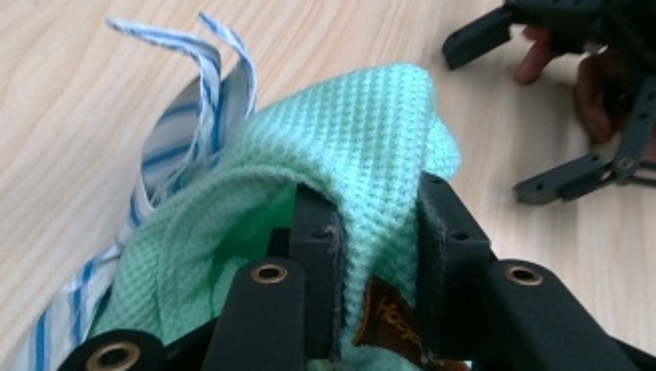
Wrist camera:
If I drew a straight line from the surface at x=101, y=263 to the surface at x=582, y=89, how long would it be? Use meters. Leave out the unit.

0.280

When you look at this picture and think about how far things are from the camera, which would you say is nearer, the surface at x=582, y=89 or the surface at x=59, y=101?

surface at x=59, y=101

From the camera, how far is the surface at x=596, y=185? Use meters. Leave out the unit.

0.201

